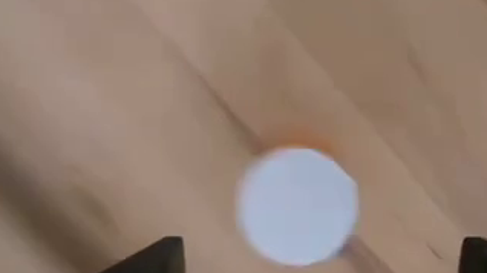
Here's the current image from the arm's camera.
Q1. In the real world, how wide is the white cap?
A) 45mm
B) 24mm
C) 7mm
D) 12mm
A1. A

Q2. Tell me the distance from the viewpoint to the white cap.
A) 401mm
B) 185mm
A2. B

